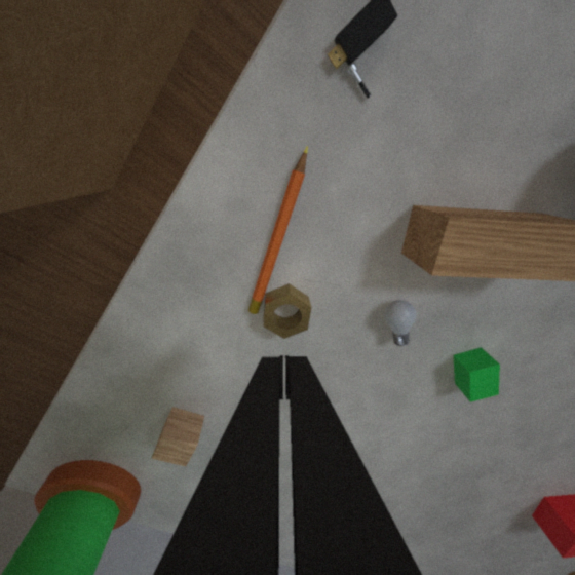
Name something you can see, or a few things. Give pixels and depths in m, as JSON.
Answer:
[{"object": "plug", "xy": [362, 32], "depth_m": 0.139}, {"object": "pencil", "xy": [278, 233], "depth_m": 0.180}, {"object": "cube", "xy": [179, 436], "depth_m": 0.227}, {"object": "bolt", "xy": [358, 79], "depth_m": 0.150}, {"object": "block", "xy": [491, 243], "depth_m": 0.156}, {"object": "nut", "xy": [292, 321], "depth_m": 0.208}]

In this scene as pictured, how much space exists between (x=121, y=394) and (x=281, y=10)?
0.285m

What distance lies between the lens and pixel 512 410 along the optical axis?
10.95 inches

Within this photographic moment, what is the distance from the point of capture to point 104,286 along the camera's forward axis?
111.5 cm

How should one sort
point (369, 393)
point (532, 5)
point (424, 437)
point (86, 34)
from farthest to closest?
point (86, 34), point (424, 437), point (369, 393), point (532, 5)

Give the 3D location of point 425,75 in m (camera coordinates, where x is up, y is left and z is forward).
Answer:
(0.117, -0.076, 0.155)

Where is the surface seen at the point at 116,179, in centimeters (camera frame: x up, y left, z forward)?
(36.8, 58.0, 95.1)

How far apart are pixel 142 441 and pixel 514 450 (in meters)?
0.389

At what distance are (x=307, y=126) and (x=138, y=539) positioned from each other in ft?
1.927

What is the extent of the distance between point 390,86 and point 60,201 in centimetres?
118.9

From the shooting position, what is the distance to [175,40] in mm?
760

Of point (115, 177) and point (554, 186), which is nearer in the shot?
point (554, 186)

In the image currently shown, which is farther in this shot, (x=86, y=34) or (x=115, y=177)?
(x=115, y=177)

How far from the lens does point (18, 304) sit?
1.124m

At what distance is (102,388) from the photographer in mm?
234

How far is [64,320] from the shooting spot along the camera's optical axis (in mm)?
1167

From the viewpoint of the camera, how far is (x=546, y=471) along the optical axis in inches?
12.92

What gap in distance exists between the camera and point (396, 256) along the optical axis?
200 mm
